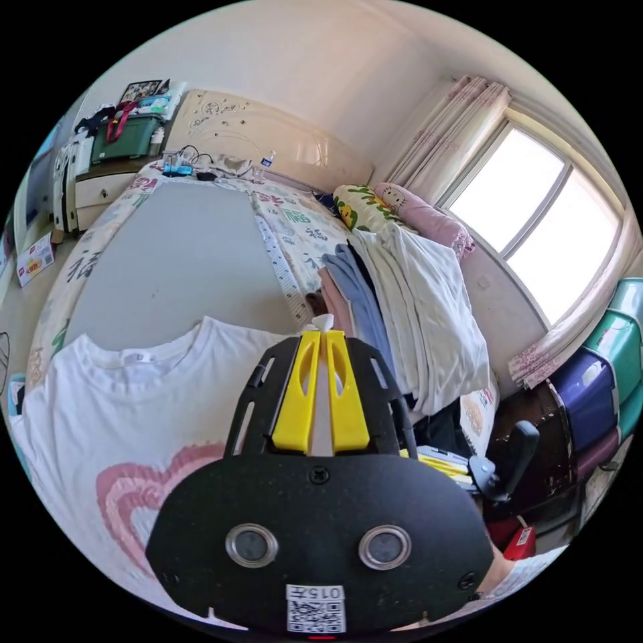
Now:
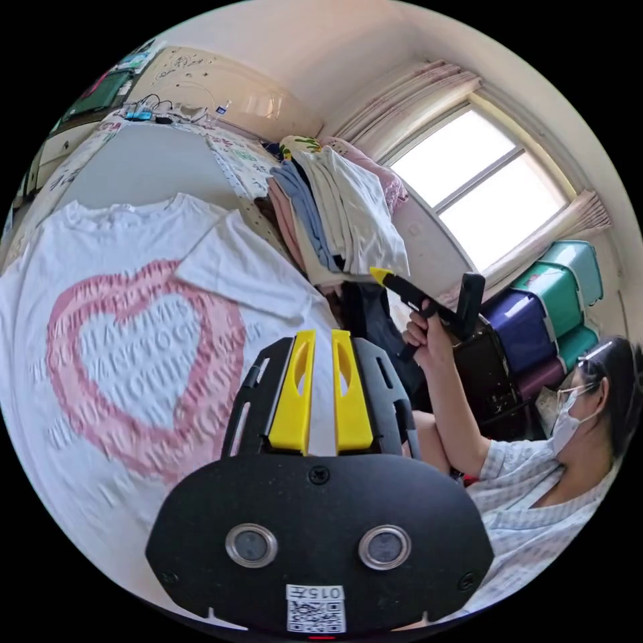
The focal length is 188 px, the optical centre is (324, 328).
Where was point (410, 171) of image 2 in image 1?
[471, 211]
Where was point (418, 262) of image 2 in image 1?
[489, 319]
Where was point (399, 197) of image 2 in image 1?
[466, 247]
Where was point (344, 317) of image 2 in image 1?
hidden
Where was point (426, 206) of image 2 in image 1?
[493, 252]
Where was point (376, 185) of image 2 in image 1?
[454, 266]
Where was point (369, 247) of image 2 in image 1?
[448, 379]
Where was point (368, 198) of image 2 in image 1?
[448, 296]
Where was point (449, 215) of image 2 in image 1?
[516, 260]
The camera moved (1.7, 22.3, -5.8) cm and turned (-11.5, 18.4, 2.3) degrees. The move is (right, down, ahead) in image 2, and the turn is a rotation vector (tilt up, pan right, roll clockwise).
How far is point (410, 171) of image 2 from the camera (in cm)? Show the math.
Same point in image 1: (471, 211)
Lens distortion: too large to triangulate
Depth by eye ≈ 147.9 cm
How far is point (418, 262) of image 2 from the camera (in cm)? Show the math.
Same point in image 1: (489, 319)
Lens distortion: too large to triangulate
Depth by eye ≈ 152.1 cm
